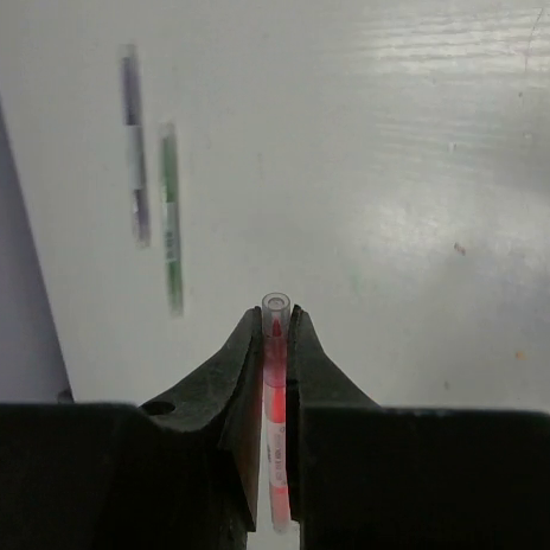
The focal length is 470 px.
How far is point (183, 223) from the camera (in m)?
0.346
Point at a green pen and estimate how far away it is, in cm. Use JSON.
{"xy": [168, 141], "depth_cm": 32.7}
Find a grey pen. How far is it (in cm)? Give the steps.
Location: (132, 88)
Endpoints: (127, 45), (143, 247)
Apparent span = sqrt((143 - 127)^2 + (247 - 45)^2) = 203 px
Physical span: about 15.5 cm
Distance = focal length * physical span / apparent span = 470 * 15.5 / 203 = 35.9 cm
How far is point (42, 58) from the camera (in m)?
0.402
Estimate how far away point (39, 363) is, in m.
0.626
